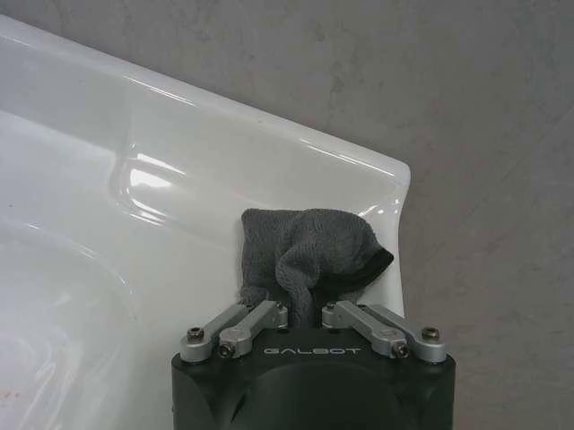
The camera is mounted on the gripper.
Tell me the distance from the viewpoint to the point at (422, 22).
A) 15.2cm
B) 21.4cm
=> B) 21.4cm
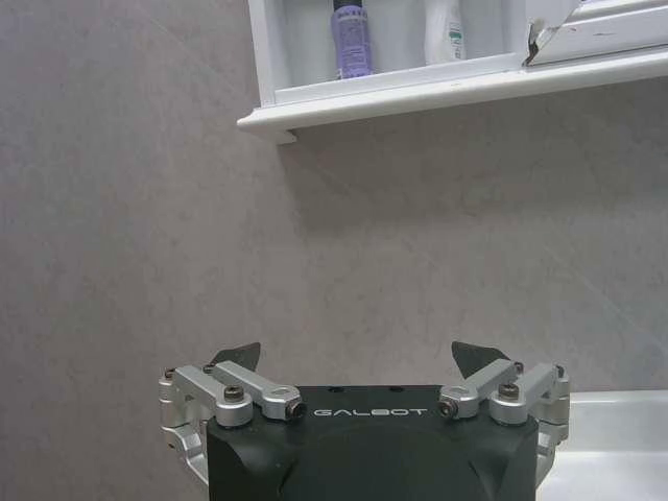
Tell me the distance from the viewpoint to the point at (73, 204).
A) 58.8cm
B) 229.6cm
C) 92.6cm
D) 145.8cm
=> A) 58.8cm
